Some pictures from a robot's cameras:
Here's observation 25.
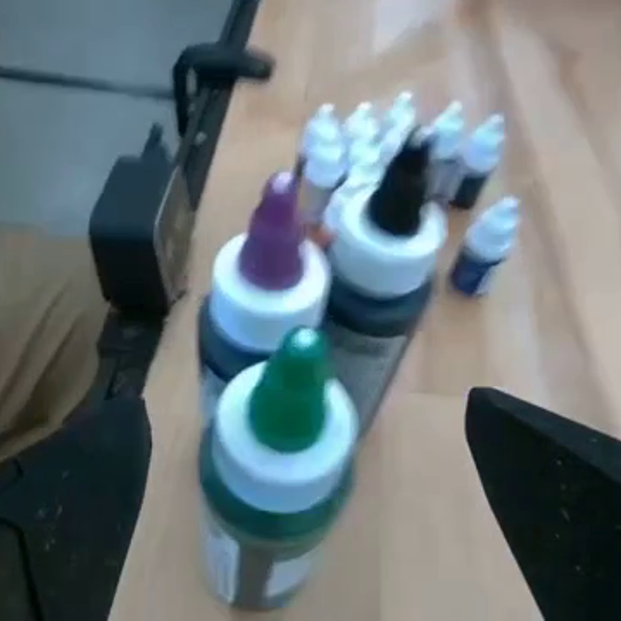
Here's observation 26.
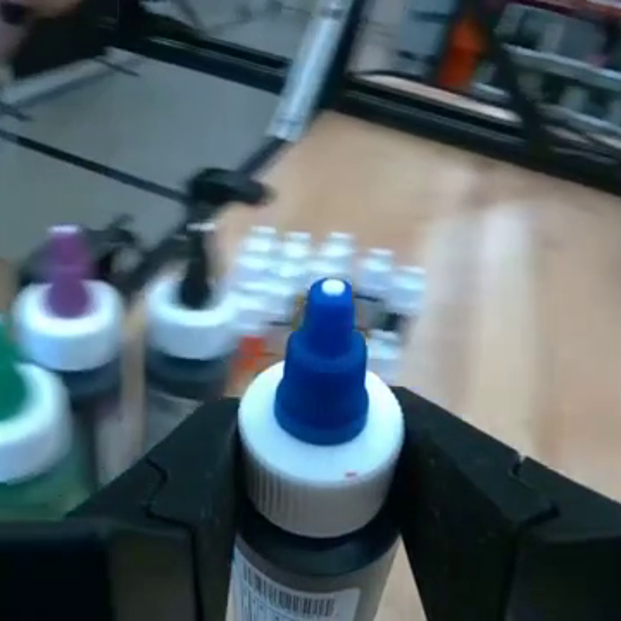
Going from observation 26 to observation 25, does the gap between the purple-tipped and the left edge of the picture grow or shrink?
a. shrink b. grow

b

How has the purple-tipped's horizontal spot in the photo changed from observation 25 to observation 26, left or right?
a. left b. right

a

